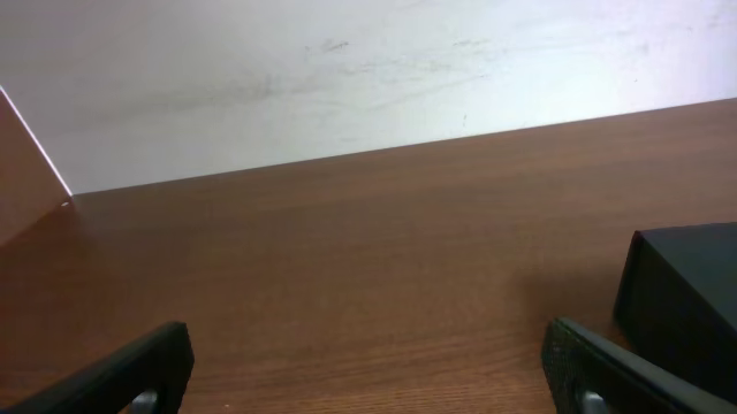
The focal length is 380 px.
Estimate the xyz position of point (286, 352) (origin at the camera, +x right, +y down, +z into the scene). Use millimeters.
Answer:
(-68, 117, 302)

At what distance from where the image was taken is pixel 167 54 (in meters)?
0.54

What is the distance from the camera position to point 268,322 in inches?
13.07

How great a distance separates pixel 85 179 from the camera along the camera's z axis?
2.108ft

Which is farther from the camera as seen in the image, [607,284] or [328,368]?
[607,284]

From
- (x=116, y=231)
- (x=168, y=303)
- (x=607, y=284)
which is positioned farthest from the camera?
(x=116, y=231)

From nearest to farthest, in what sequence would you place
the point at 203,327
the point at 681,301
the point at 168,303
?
the point at 681,301
the point at 203,327
the point at 168,303

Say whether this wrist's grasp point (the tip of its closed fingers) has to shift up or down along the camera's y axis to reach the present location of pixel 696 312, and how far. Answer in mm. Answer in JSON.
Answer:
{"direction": "down", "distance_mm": 22}

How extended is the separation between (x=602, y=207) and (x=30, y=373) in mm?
572

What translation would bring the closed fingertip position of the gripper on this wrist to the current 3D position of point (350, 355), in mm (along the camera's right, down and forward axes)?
(-14, 81, 195)

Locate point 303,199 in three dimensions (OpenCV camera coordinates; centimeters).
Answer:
(-9.1, -1.2, 51.8)

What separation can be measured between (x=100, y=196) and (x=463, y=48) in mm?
639

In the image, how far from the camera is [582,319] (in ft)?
0.94

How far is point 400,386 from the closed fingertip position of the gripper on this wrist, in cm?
19.3

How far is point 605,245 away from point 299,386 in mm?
302

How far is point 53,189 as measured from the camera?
625mm

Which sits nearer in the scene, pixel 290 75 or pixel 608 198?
pixel 608 198

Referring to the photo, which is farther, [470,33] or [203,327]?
[470,33]

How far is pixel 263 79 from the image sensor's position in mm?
561

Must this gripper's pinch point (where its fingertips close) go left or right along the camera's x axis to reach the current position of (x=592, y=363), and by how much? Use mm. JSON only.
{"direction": "right", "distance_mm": 46}

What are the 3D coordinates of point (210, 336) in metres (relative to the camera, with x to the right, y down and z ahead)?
(-0.141, 0.114, 0.329)

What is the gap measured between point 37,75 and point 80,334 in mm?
434

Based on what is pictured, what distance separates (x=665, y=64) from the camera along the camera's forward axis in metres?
0.56

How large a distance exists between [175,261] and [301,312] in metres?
0.19

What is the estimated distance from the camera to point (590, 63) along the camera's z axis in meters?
0.56

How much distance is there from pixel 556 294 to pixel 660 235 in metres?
0.10

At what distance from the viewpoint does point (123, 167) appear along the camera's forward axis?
2.073ft
